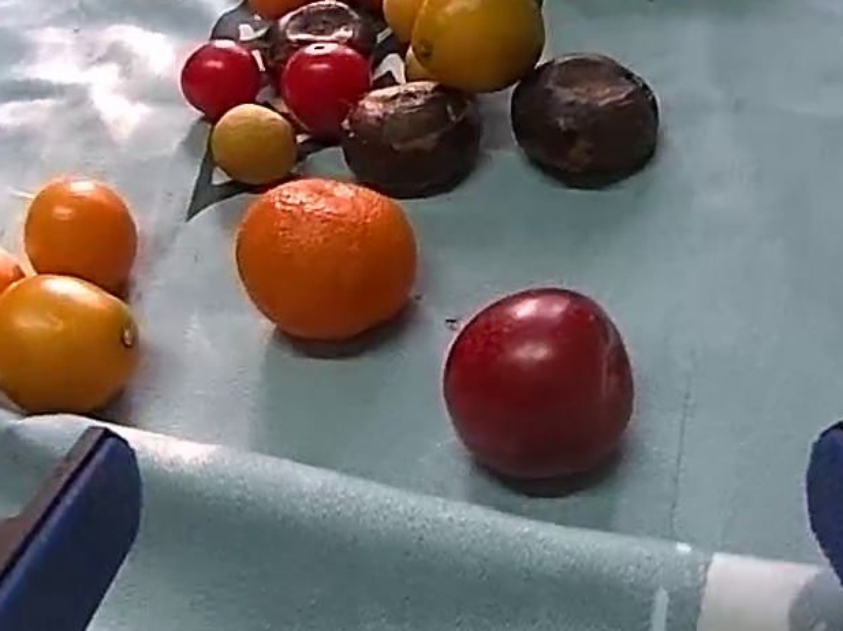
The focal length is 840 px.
<question>If a tape measure were stretched from the mandarin at column 325, row 258 to the dark red plum, which way would it unroll in the image, right or left? Return JSON.</question>
<answer>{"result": "right"}</answer>
<question>Which way, left or right in the camera's view, would the mandarin at column 325, row 258 move if kicked on the side turned away from the dark red plum? Return JSON.</question>
<answer>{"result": "right"}</answer>
<question>Scanning upward from the bottom edge of the image, which of the mandarin at column 325, row 258 or the dark red plum do you hit last? Return JSON.</question>
<answer>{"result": "the mandarin"}</answer>
